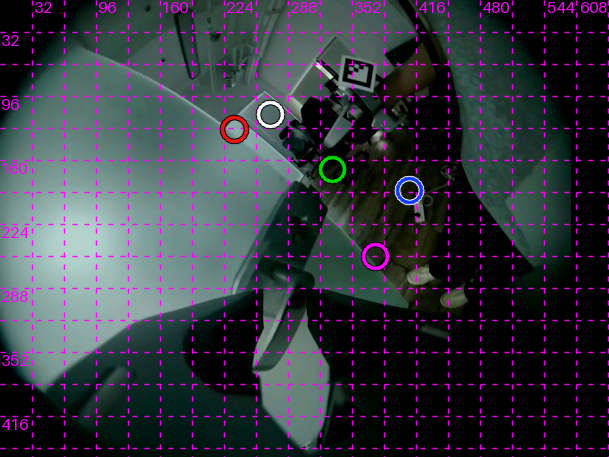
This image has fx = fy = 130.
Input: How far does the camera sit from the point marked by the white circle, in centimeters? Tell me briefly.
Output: That's 283.2 cm.
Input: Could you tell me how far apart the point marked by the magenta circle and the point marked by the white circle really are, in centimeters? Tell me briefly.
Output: They're about 379.1 cm apart.
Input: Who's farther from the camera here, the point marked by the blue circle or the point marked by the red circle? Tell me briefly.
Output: My answer is the point marked by the red circle.
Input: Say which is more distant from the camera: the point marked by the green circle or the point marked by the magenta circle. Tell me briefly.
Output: The point marked by the green circle lies farther out.
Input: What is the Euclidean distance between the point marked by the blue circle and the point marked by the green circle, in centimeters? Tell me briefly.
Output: About 163.3 cm, straight-line.
